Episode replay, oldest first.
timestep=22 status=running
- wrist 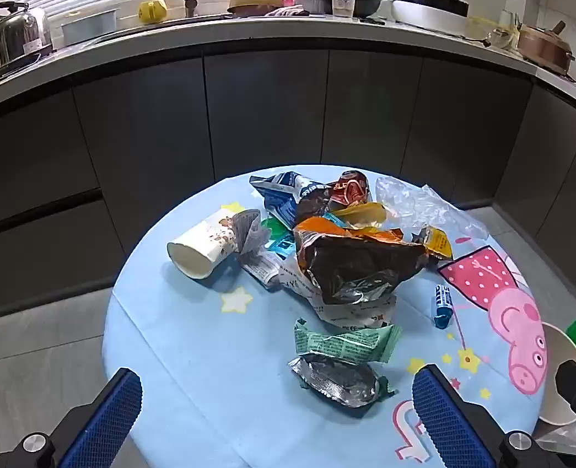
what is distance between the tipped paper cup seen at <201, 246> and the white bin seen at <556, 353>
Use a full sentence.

The actual distance between the tipped paper cup seen at <201, 246> and the white bin seen at <556, 353> is close to 629 millimeters.

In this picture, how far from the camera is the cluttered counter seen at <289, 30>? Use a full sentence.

In camera coordinates, the cluttered counter seen at <289, 30> has a depth of 770 millimeters.

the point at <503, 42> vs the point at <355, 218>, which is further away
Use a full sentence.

Comparing how far the point at <503, 42> and the point at <355, 218> are from the camera, the farther is the point at <503, 42>.

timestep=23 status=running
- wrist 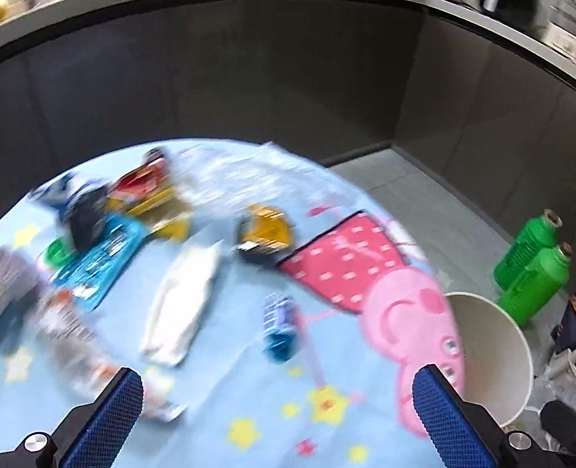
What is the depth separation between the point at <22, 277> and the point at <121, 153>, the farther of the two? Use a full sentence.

How much farther the point at <121, 153> is than the point at <22, 277> from the camera: 208 millimeters.

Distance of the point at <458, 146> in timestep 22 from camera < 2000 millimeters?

Yes

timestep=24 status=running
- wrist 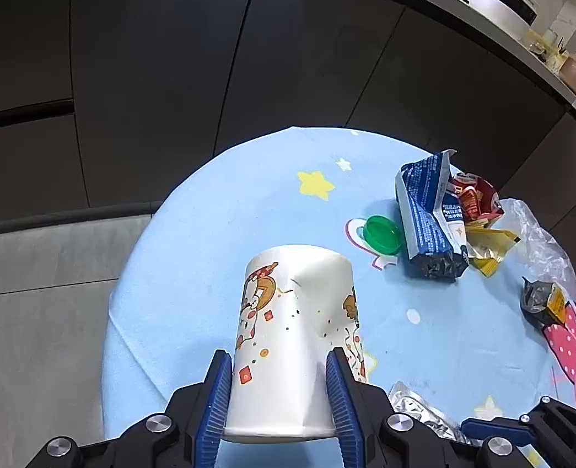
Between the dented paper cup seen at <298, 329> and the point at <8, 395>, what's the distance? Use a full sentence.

The distance separating the dented paper cup seen at <298, 329> and the point at <8, 395> is roughly 819 millimeters.

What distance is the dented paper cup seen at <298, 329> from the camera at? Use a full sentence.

The dented paper cup seen at <298, 329> has a depth from the camera of 117 millimeters.

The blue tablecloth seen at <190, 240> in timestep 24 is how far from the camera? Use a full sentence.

The camera is separated from the blue tablecloth seen at <190, 240> in timestep 24 by 235 millimeters.

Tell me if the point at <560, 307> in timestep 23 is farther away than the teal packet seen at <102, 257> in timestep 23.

Yes

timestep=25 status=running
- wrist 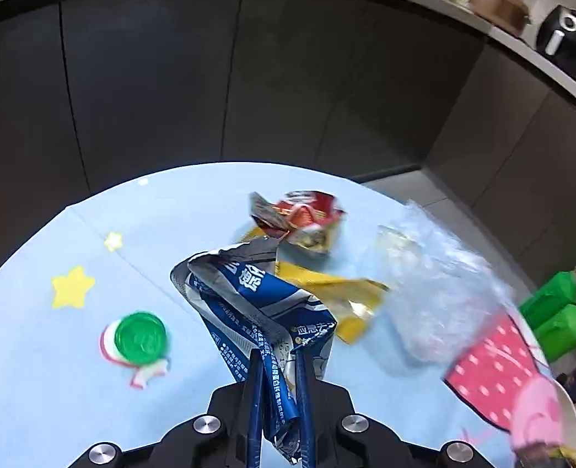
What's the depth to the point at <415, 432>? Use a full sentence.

The range from the camera to the point at <415, 432> is 201 millimeters.

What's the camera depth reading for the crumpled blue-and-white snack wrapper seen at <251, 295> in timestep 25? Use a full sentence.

The crumpled blue-and-white snack wrapper seen at <251, 295> in timestep 25 is at a depth of 114 millimeters.

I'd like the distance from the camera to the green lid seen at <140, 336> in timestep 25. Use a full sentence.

The estimated depth of the green lid seen at <140, 336> in timestep 25 from the camera is 208 millimeters.

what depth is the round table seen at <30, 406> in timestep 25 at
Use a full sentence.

The round table seen at <30, 406> in timestep 25 lies at roughly 157 millimeters from the camera.

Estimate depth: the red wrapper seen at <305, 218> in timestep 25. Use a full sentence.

The picture puts the red wrapper seen at <305, 218> in timestep 25 at a depth of 265 millimeters.

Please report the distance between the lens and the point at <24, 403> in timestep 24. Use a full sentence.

Looking through the camera, the point at <24, 403> in timestep 24 is about 517 millimeters away.

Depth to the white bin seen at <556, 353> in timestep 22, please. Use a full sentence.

Relative to the camera, the white bin seen at <556, 353> in timestep 22 sits at a depth of 451 millimeters.

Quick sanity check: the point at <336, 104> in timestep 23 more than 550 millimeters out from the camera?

Yes

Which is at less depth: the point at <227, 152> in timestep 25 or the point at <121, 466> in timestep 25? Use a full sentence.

Of the point at <227, 152> in timestep 25 and the point at <121, 466> in timestep 25, the one in front from the camera's view is the point at <121, 466> in timestep 25.

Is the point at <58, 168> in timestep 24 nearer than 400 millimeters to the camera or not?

No

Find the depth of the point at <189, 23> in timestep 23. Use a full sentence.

The point at <189, 23> in timestep 23 appears at a camera distance of 694 millimeters.

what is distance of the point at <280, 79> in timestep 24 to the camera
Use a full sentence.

Seen from the camera, the point at <280, 79> in timestep 24 lies at a depth of 712 millimeters.

